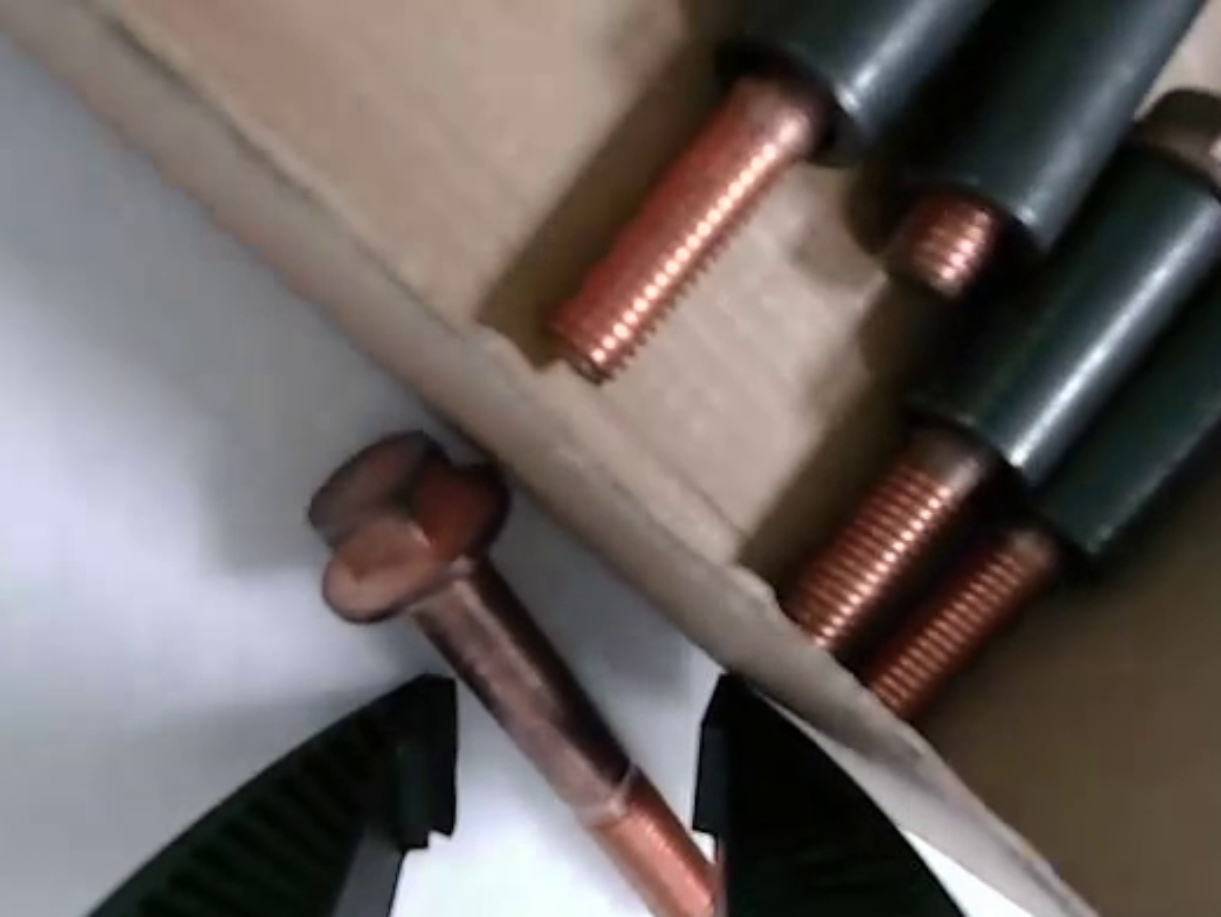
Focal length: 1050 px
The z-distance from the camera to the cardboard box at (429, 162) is 4in.
